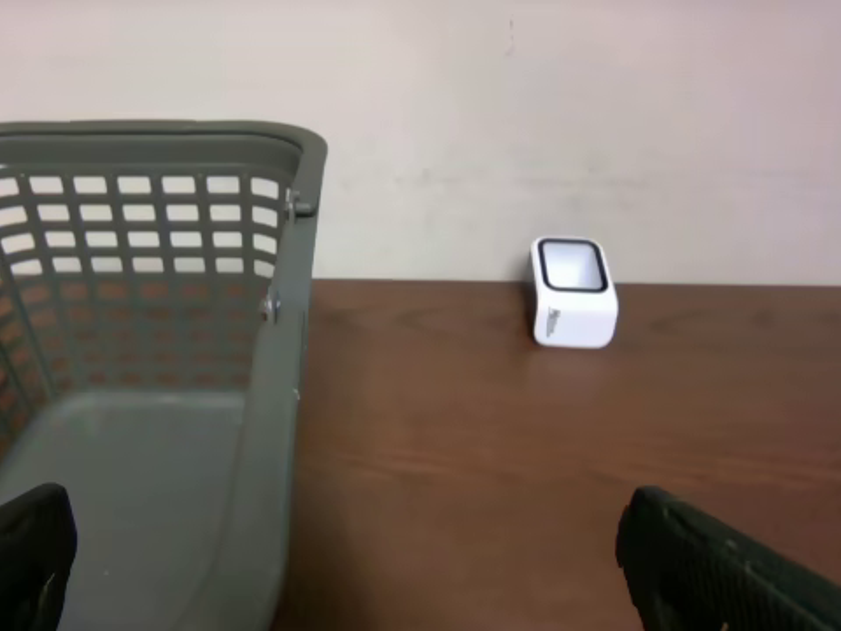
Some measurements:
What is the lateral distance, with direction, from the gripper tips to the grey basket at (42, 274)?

left by 0.240 meters

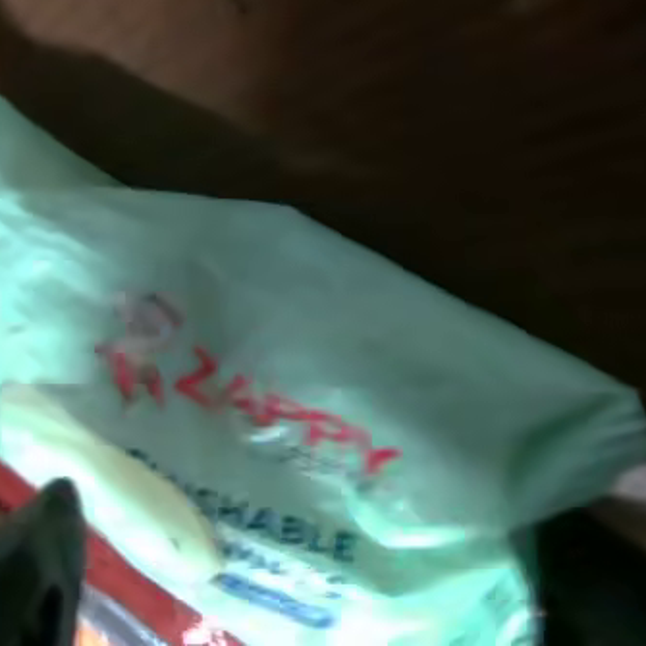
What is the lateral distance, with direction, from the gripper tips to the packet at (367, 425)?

right by 0.011 meters

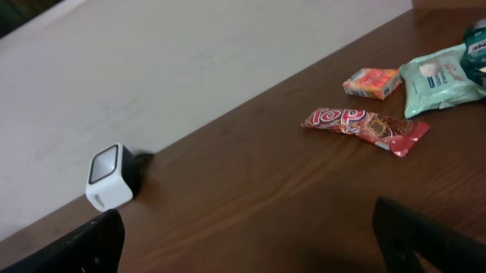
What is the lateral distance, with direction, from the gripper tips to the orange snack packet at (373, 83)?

right by 0.203 meters

